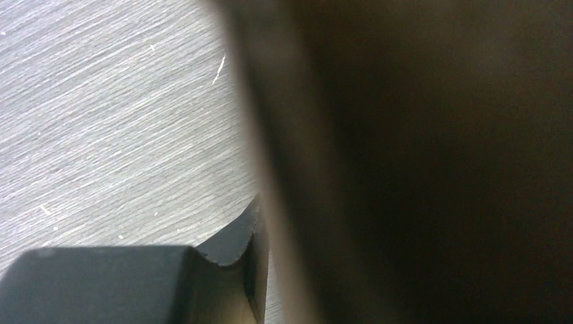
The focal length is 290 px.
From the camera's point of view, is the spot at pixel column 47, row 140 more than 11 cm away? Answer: yes
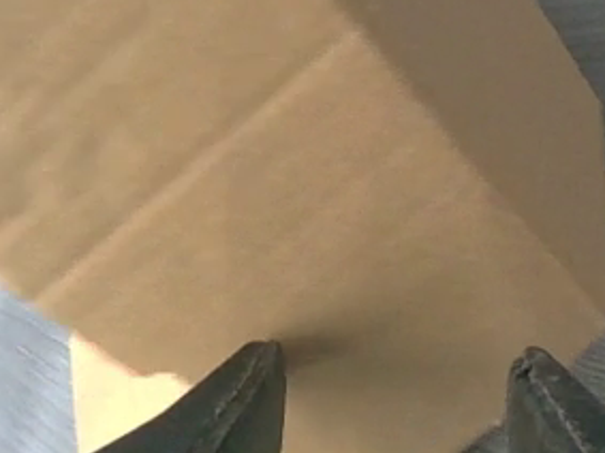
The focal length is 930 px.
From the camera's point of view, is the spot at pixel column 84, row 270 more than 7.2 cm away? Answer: yes
